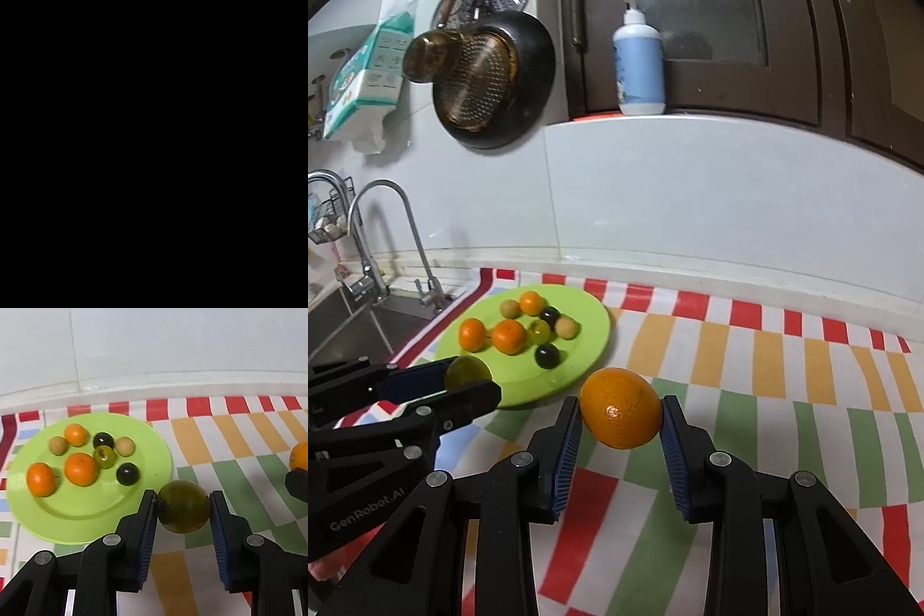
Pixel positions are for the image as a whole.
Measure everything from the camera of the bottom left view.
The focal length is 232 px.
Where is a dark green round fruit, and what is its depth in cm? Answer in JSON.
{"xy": [184, 506], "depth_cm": 11.0}
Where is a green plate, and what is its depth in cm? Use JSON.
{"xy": [80, 514], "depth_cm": 22.9}
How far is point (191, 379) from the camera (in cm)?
40.6
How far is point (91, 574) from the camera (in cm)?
6.0
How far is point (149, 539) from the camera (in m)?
0.093
